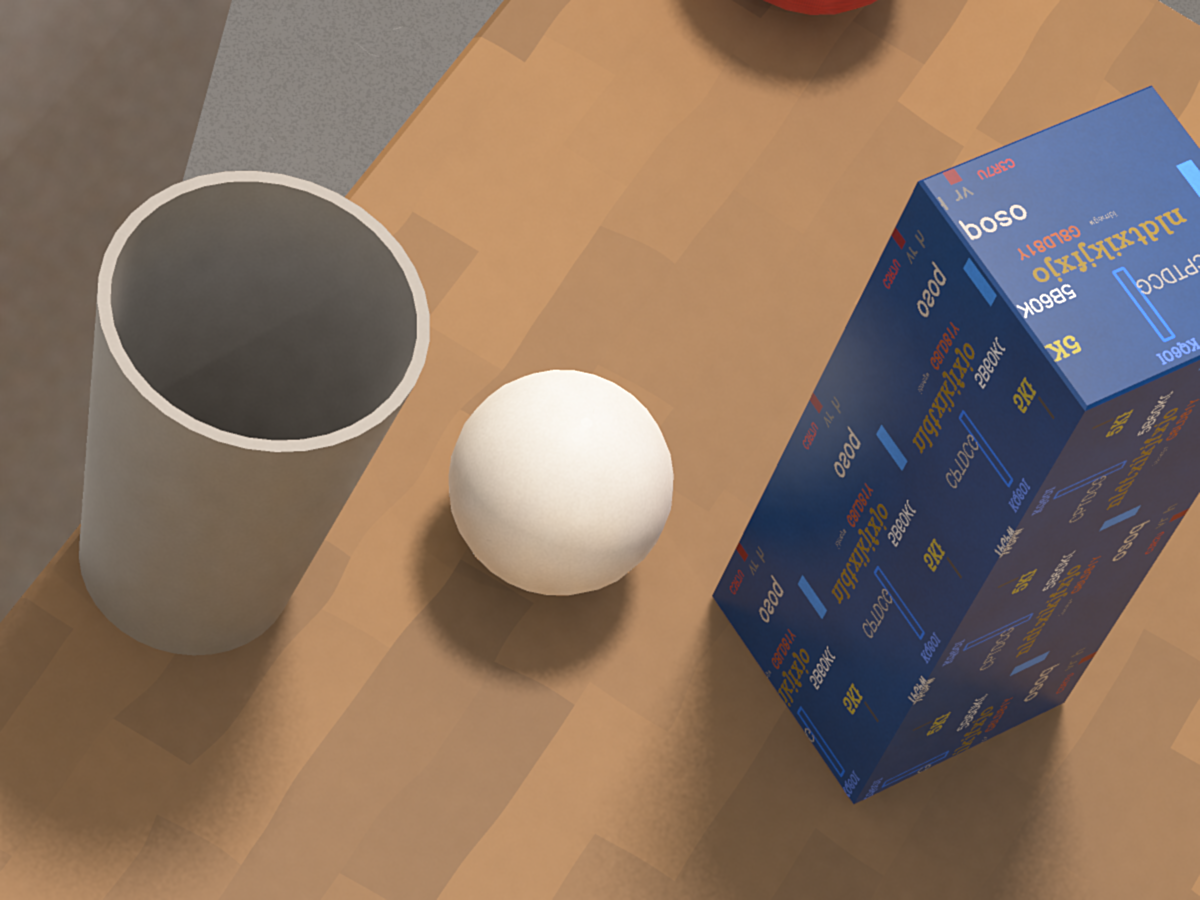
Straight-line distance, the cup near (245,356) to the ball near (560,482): eight centimetres.
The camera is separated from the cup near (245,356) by one hundred fifteen centimetres.
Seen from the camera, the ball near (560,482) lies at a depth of one hundred fifteen centimetres.
